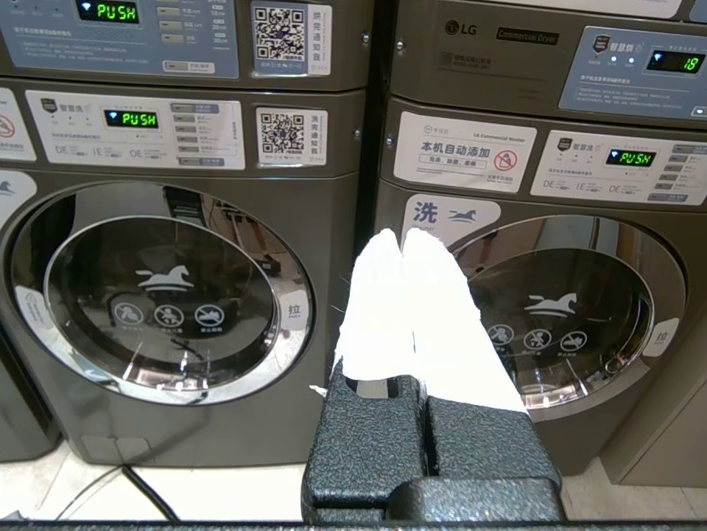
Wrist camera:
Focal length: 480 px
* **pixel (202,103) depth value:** 64.7 cm
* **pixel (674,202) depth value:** 73.2 cm
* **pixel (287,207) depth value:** 76.8 cm
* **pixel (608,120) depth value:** 64.4 cm
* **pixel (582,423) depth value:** 110.7 cm
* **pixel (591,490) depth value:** 126.2 cm
